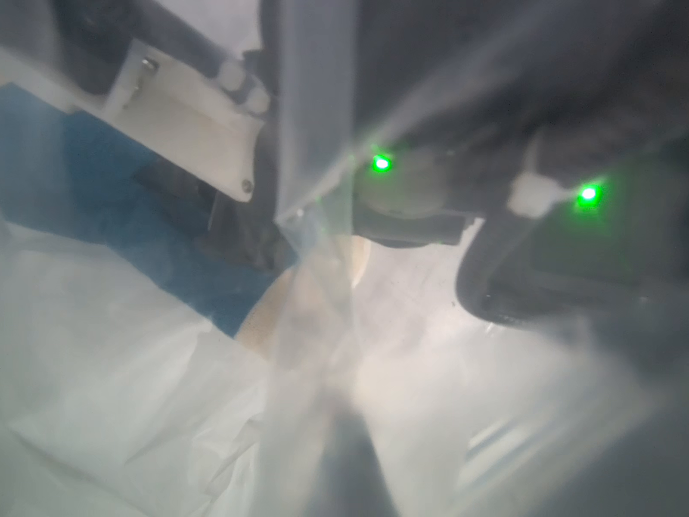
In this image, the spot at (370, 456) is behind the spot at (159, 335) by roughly 1.6 inches.
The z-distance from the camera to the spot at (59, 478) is 8.7 inches.
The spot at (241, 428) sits 10.0 inches from the camera.
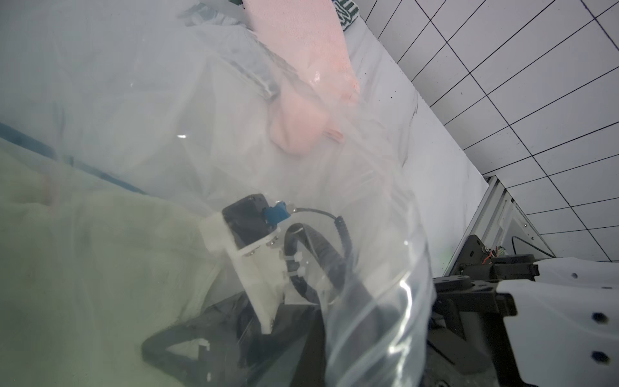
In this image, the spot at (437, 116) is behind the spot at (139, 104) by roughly 10.9 inches.
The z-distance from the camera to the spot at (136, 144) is 10.5 inches.
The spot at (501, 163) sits 20.3 inches from the camera.
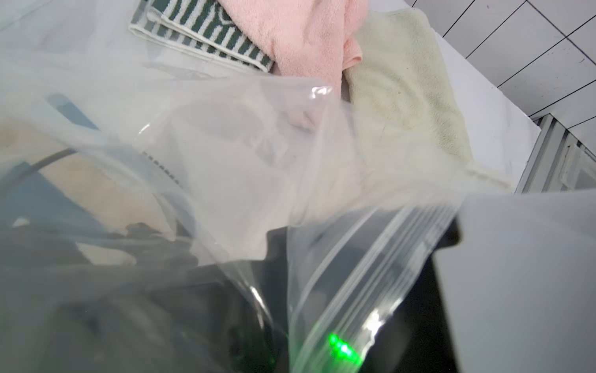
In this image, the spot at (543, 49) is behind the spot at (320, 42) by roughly 3.8 inches.
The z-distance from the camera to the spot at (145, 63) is 12.4 inches.
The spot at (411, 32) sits 17.8 inches from the camera.
